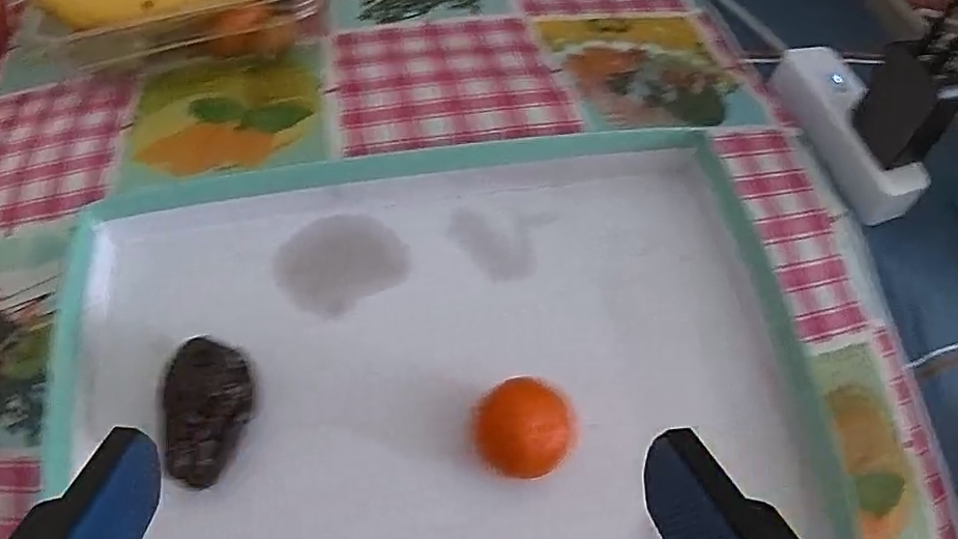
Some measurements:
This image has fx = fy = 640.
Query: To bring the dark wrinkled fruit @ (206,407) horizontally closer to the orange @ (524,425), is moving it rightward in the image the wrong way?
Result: no
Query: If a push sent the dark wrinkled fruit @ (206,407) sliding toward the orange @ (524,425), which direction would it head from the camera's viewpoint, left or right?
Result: right
